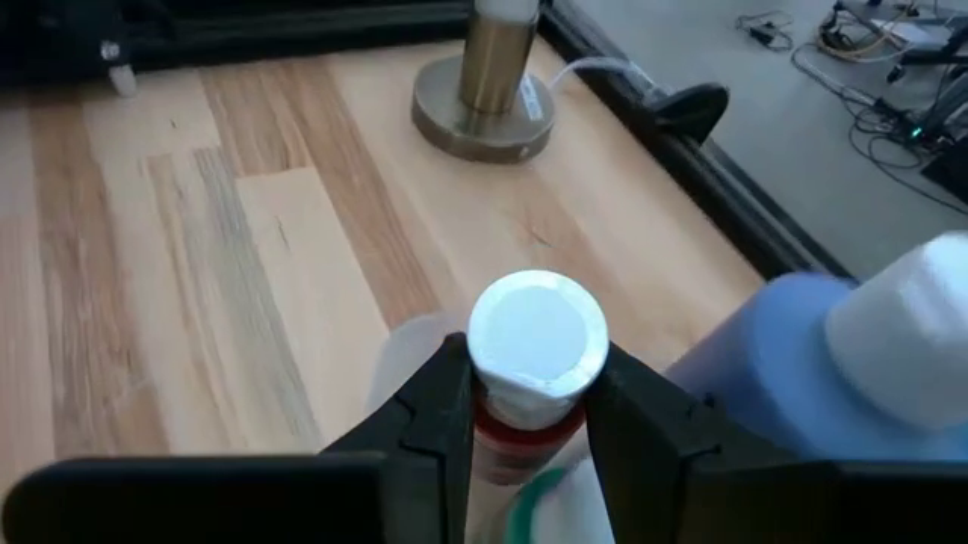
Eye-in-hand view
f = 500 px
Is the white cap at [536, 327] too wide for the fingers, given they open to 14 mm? Yes
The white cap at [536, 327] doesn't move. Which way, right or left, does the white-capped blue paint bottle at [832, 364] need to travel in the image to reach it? Left
